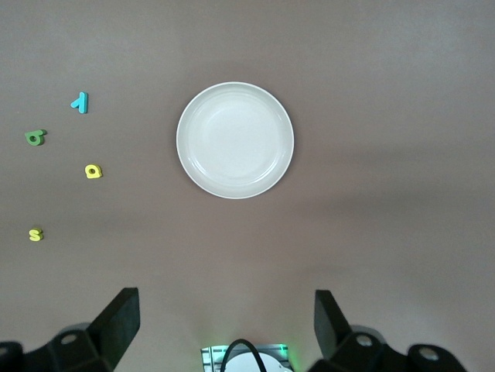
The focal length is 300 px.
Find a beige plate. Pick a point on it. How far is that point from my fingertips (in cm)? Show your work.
Where the fingertips would meet: at (229, 296), depth ≈ 16.4 cm
Beige plate: at (235, 140), depth ≈ 52.5 cm
Ahead = object depth − fingertip depth = 52.5 − 16.4 = 36.1 cm
Right of the fingertips ≈ -1.4 cm
Down from the fingertips ≈ -14.1 cm
Distance = √(ahead² + right² + down²) = √(36.1² + (-1.4)² + (-14.1)²) = 38.8 cm
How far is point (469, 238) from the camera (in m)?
0.592
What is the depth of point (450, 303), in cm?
64.1
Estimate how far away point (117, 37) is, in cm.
47.6
